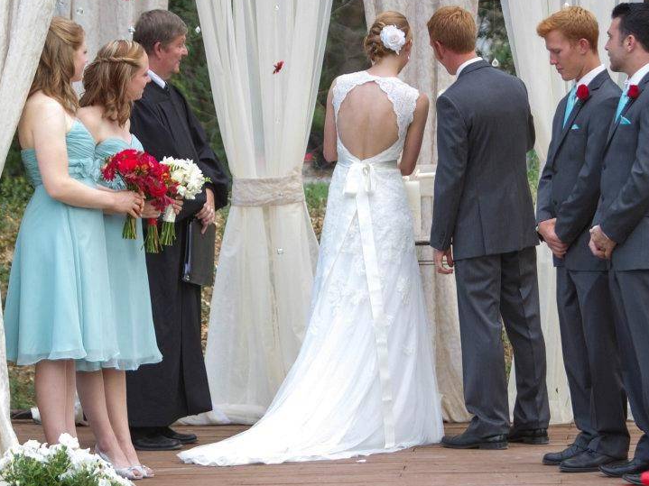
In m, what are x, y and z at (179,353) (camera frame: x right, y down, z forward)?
(-0.58, 0.44, 9.44)

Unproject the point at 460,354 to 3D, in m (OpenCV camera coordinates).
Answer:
(0.62, 0.51, 10.78)

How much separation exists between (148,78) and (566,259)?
1584mm

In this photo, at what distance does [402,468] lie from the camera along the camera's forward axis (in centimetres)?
820

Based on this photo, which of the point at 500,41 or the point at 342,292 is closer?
the point at 342,292

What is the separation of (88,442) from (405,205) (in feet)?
5.32

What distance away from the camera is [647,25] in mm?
7331

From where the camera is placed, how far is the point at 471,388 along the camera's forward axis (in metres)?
9.05

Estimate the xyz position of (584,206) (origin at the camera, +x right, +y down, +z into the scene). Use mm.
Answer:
(853, -121, 7707)

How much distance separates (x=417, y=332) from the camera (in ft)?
31.2

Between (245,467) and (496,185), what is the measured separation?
1510mm

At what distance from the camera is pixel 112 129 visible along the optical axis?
7918 mm

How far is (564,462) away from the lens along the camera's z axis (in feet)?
25.7

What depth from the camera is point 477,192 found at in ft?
29.4

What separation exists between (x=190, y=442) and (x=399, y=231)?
1.23m

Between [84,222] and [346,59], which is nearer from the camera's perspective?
[84,222]

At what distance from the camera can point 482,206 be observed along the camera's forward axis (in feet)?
29.3

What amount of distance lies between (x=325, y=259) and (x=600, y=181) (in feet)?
7.02

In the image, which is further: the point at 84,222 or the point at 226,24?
the point at 226,24

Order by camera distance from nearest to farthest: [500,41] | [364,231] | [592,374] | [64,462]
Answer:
[64,462] < [592,374] < [364,231] < [500,41]

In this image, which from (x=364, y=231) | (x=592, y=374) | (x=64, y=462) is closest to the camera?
(x=64, y=462)

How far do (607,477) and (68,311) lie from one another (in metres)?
1.80

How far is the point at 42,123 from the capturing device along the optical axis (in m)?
7.31
